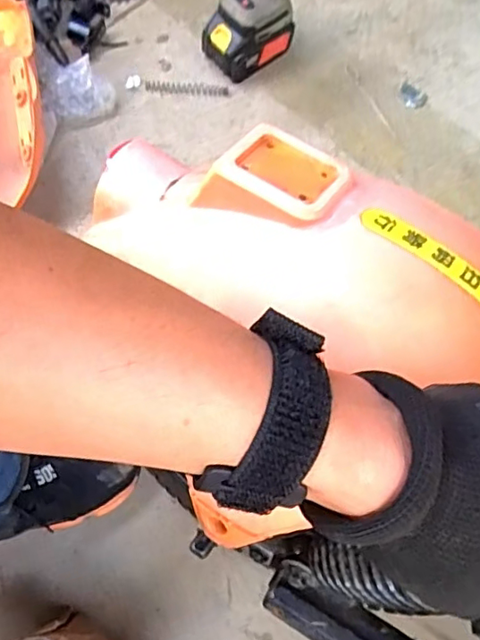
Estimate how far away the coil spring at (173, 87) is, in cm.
80.3
